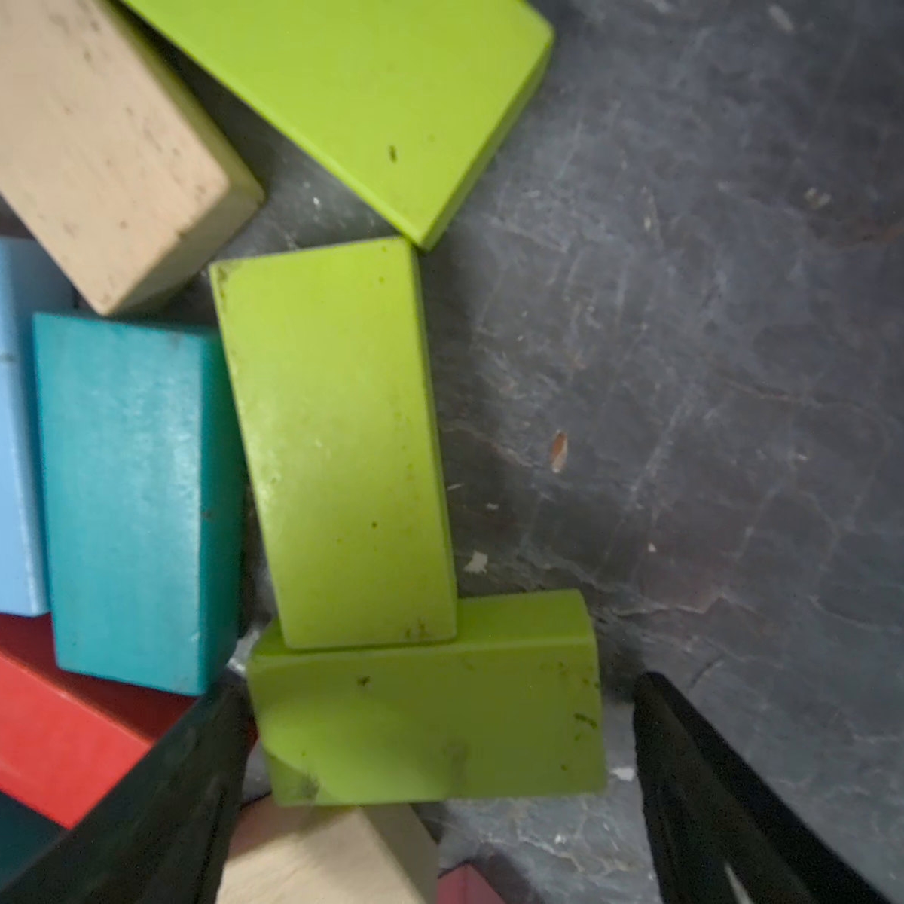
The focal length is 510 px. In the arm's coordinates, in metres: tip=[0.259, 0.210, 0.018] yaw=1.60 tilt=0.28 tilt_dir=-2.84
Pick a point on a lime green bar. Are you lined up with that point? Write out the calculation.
Lime green bar: at (429, 705)
Going straight down, the gripper lands at: (438, 726)
Offset right in the image ≈ -0.001 m
Offset up in the image ≈ 0.010 m
Image right, in the arm's axes = (cos(yaw), sin(yaw)) = (cos(1.60), sin(1.60)) = (-0.029, 1.000)
Image up, in the arm's axes = (-sin(yaw), cos(yaw)) = (-1.000, -0.029)
Move = offset right · image right + offset up · image up = -0.001 · (-0.029, 1.000) + 0.010 · (-1.000, -0.029) = (-0.010, -0.001) m
Target = tip + move = (0.259, 0.210) + (-0.010, -0.001) = (0.249, 0.209) m
Distance to move = √((-0.010)² + (-0.001)²) = 0.010 m
Lined up (within 0.02 m)? 0.010 < 0.02, so yes
